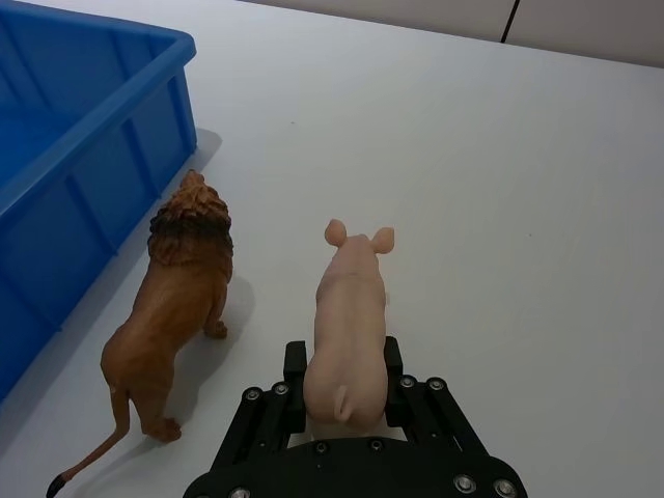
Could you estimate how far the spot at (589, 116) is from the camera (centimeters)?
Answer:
34.6cm
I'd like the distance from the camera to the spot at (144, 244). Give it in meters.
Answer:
0.228m
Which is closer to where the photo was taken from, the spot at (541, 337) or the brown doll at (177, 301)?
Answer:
The brown doll at (177, 301)
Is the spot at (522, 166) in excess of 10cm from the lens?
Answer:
Yes
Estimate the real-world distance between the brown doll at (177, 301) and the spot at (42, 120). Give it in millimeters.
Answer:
235mm
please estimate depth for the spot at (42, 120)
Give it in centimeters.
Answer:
29.0cm
